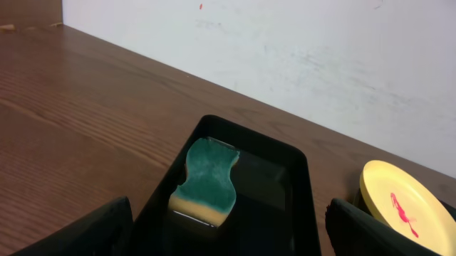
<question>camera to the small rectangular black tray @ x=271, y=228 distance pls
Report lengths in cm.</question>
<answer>Roughly 29.5 cm</answer>
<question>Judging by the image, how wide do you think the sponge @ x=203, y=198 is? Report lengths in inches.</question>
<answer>Roughly 2.5 in</answer>
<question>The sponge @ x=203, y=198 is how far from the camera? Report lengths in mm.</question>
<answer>Roughly 263 mm</answer>
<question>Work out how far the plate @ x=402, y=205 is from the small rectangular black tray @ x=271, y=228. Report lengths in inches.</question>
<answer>Roughly 10.5 in</answer>
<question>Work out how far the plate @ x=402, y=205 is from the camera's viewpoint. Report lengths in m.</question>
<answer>Roughly 0.396 m</answer>
